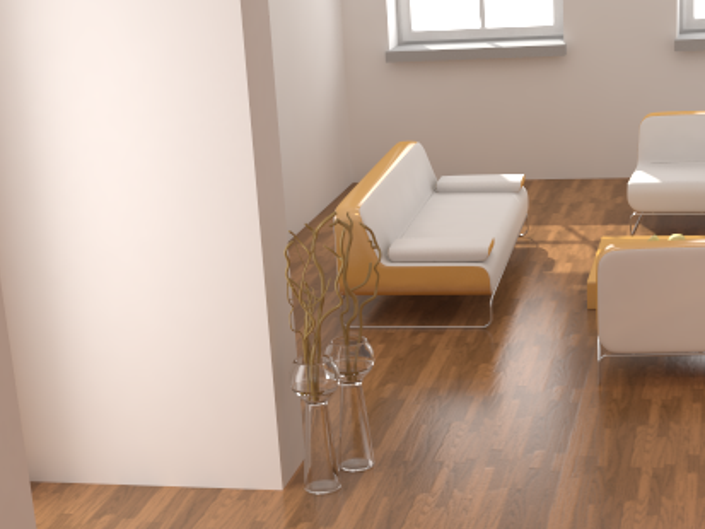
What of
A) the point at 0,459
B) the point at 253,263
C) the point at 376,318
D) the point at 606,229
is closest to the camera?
the point at 0,459

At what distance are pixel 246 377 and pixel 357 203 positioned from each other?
2292 mm

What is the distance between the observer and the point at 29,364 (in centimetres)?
614

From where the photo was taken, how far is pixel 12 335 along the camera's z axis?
6.12 meters

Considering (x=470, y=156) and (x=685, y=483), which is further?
(x=470, y=156)

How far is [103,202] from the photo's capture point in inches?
231

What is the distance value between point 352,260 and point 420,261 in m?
0.36

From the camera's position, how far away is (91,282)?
5981 mm

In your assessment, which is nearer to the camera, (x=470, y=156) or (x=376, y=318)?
(x=376, y=318)

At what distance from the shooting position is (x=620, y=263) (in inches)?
267

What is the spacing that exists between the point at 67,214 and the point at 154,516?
1.23 m

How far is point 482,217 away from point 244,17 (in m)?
3.48

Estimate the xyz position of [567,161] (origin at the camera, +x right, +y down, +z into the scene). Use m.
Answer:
(1.61, -0.76, 11.44)

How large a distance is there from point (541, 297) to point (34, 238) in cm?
339

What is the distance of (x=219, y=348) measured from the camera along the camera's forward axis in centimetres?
592

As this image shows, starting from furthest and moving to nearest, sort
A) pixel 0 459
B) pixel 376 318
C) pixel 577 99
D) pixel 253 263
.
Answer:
pixel 577 99
pixel 376 318
pixel 253 263
pixel 0 459

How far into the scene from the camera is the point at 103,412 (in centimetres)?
612

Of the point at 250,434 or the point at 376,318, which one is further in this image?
the point at 376,318

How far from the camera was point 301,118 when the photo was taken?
34.3 ft

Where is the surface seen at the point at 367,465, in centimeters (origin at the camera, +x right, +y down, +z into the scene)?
(6, 82, 617)

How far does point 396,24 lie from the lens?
11799 mm

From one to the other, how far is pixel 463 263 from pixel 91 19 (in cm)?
284

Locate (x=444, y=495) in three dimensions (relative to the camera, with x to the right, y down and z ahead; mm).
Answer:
(360, 904, 5869)
